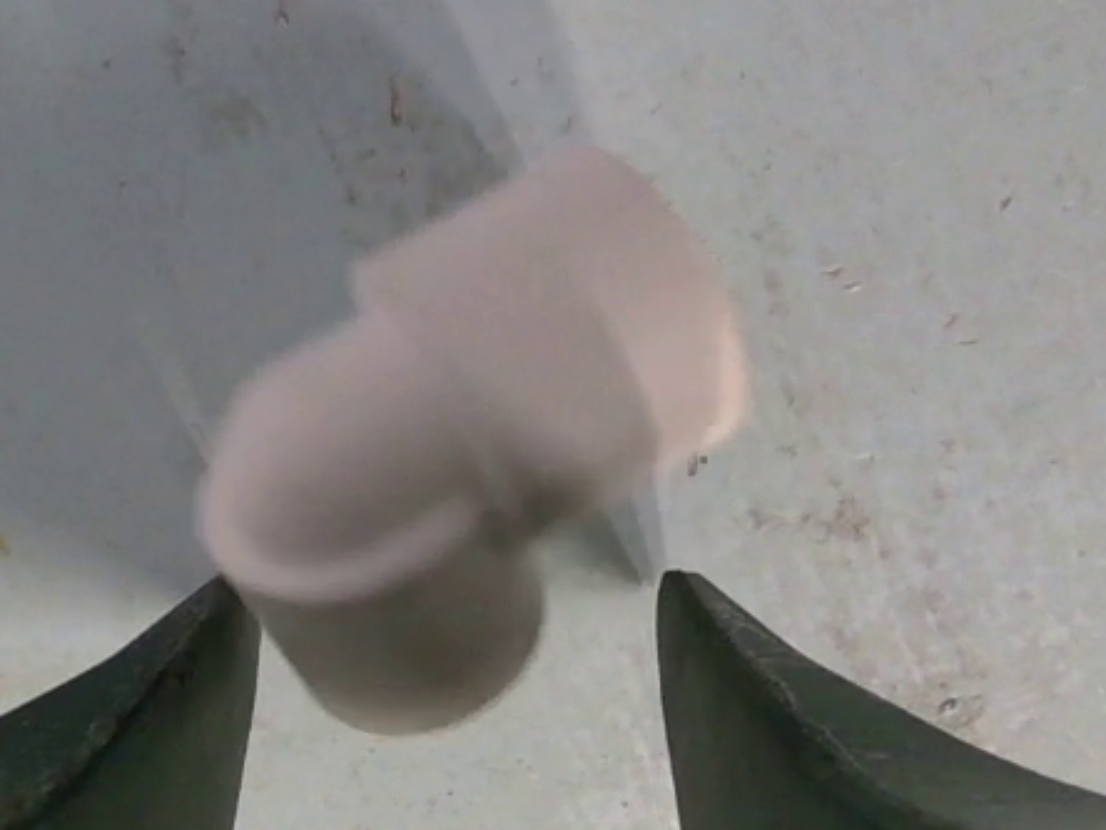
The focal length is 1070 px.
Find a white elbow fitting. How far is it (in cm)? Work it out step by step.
Location: (531, 372)
Edges: (276, 639), (678, 220)
Size in the image = √((678 - 276)² + (639 - 220)²) = 581 px
True size ≈ 7.2 cm
Depth = focal length × true size / size in the image = 1070 × 7.2 / 581 = 13.3 cm
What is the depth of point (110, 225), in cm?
13.5
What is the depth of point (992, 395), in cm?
15.1
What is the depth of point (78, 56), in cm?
12.9
